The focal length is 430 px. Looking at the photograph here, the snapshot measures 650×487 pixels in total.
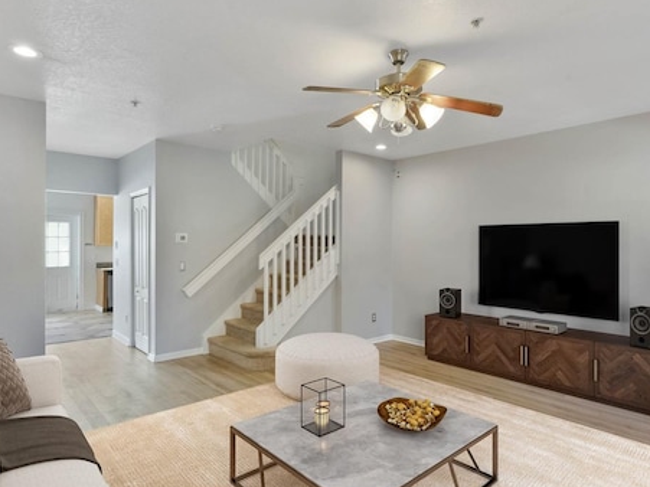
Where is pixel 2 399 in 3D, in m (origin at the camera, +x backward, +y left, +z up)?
(-2.08, 1.54, -0.74)

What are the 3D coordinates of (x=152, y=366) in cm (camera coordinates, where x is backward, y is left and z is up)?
(-468, 187, -133)

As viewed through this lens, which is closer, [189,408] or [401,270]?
[189,408]

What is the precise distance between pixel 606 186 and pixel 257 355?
151 inches

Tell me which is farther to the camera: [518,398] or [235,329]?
[235,329]

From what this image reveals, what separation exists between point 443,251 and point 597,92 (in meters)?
2.56

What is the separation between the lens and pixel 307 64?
272 centimetres

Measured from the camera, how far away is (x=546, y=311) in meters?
4.31

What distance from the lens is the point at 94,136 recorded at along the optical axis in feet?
15.4

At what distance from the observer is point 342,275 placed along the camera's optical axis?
5423 mm

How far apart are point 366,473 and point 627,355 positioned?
9.22 ft

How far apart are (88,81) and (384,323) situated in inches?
176

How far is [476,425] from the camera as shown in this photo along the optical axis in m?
2.26

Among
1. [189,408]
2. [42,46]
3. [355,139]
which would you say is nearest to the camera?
[42,46]

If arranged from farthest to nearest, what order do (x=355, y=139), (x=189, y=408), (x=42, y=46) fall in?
(x=355, y=139)
(x=189, y=408)
(x=42, y=46)

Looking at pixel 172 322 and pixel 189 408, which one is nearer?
pixel 189 408

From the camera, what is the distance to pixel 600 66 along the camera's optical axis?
2759 millimetres

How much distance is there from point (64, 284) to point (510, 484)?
8626 mm

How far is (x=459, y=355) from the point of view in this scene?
4.64 meters

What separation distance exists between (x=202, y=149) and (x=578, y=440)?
473cm

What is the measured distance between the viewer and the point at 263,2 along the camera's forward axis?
6.62 ft

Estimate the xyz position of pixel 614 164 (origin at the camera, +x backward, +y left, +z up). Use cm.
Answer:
(-395, -272, 74)

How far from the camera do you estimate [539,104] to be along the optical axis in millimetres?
3535
